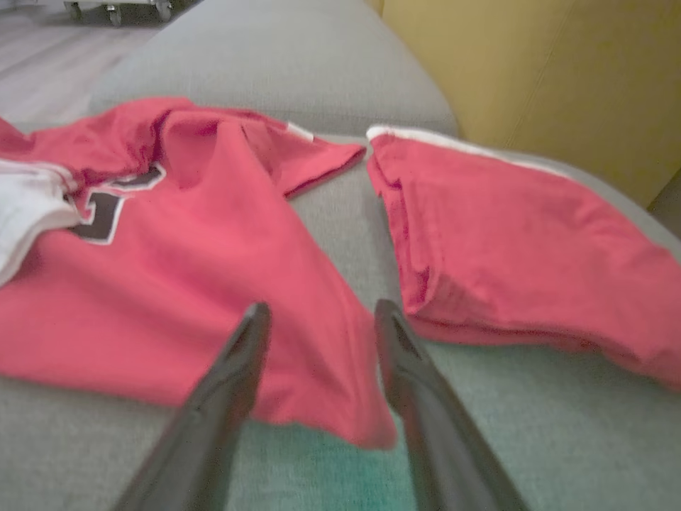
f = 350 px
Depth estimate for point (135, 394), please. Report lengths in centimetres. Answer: It's roughly 12.7 cm from the lens.
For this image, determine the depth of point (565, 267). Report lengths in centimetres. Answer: About 17.7 cm from the camera.
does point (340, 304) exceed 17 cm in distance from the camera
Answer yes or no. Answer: No
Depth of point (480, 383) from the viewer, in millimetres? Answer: Looks like 155 mm.
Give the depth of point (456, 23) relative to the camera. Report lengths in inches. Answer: Close to 25.5 in.
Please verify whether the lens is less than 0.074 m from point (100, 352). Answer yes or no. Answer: No
